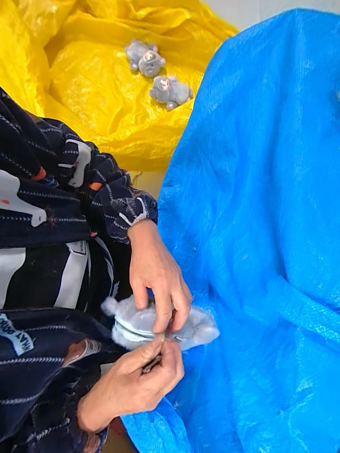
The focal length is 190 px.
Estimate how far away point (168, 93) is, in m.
0.895
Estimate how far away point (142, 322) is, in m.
0.268
